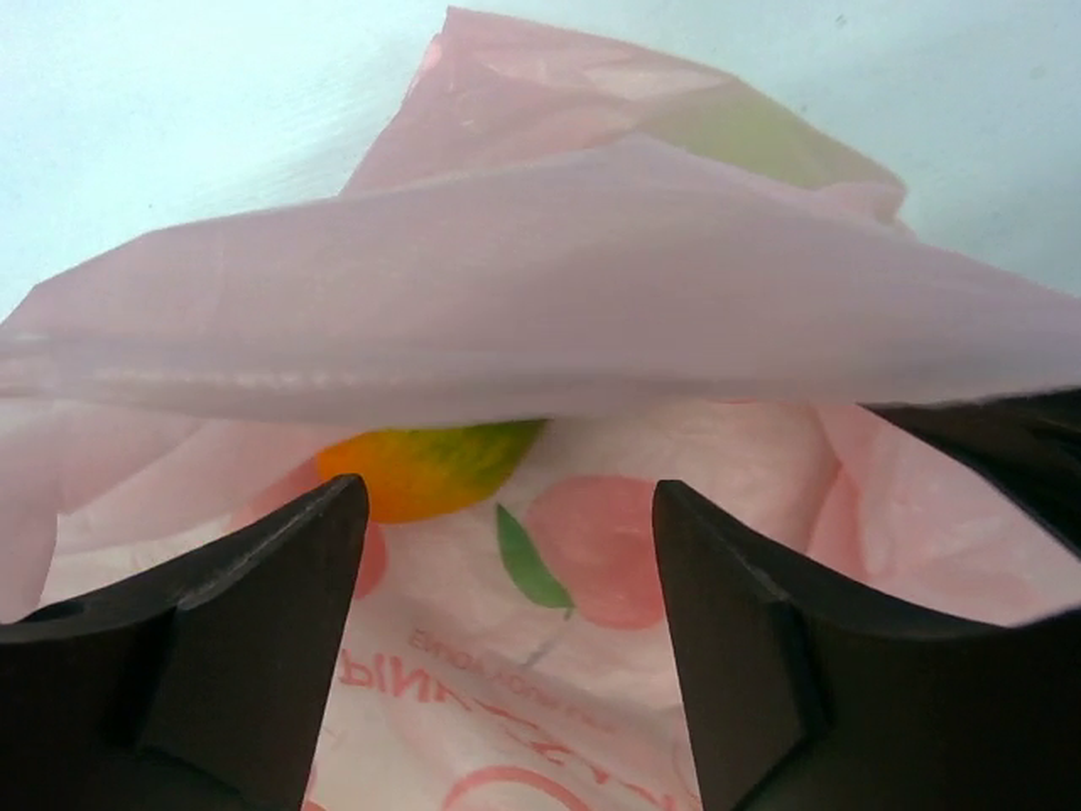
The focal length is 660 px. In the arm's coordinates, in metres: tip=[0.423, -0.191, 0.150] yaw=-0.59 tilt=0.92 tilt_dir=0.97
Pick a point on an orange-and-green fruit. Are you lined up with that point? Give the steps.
Orange-and-green fruit: pixel (431, 462)
Going straight down, the gripper lands at: (512, 469)
Gap right in the picture ≈ -0.030 m
Gap up in the picture ≈ 0.003 m
Picture right, in the arm's axes = (cos(yaw), sin(yaw)) = (cos(-0.59), sin(-0.59)) = (0.831, -0.556)
Picture up, in the arm's axes = (-sin(yaw), cos(yaw)) = (0.556, 0.831)
Move = gap right × picture right + gap up × picture up = -0.030 × (0.831, -0.556) + 0.003 × (0.556, 0.831) = (-0.023, 0.019) m
Target = tip + move = (0.423, -0.191) + (-0.023, 0.019) = (0.400, -0.172) m
Distance to move = √((-0.023)² + 0.019²) = 0.030 m
Lined up (within 0.02 m)? 0.030 ≥ 0.02, so no
